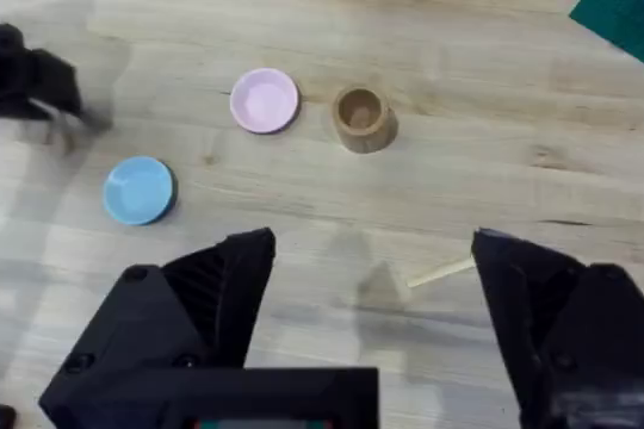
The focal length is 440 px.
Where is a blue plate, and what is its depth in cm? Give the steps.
Pixel: (141, 190)
Endpoints: (103, 191), (177, 191)
Span in the image = 177 - 103 = 74 px
True span ≈ 8.5 cm
Distance = focal length · true span / span in the image = 440 · 8.5 / 74 = 50.5 cm
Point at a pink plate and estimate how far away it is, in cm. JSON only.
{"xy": [265, 98], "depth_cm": 50.8}
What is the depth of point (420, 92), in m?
0.503
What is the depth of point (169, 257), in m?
0.486
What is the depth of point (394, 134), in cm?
49.0
